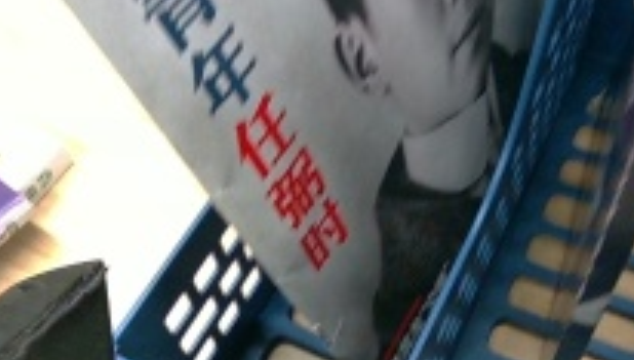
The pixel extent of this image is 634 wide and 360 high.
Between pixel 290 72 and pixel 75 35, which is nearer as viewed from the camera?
pixel 290 72

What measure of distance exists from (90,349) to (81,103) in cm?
32.8

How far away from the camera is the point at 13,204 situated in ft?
1.034

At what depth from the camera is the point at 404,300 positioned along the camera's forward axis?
0.234 meters

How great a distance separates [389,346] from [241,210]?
9.1cm

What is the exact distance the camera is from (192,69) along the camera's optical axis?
0.494 ft

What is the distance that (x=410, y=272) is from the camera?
233 mm

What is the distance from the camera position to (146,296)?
0.206 m

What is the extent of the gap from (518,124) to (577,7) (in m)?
0.068

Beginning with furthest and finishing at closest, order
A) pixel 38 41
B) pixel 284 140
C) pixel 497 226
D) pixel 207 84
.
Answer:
pixel 38 41
pixel 497 226
pixel 284 140
pixel 207 84

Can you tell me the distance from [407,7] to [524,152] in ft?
0.251

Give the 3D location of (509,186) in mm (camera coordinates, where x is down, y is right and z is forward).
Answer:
(2, 70, 240)

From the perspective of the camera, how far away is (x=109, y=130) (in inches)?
14.70

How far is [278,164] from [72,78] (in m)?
0.267

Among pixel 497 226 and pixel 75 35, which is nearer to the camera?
pixel 497 226

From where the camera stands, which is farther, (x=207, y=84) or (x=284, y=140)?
(x=284, y=140)

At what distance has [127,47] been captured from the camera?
139 millimetres

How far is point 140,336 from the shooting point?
0.685 feet

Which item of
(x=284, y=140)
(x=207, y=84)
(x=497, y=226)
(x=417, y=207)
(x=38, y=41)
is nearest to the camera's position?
(x=207, y=84)

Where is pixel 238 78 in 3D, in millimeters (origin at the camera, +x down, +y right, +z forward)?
(-23, -18, 161)

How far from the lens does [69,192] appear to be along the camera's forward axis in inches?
13.79

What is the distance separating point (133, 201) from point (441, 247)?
169 millimetres

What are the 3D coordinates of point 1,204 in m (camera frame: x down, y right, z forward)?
(0.012, -0.146, 0.316)
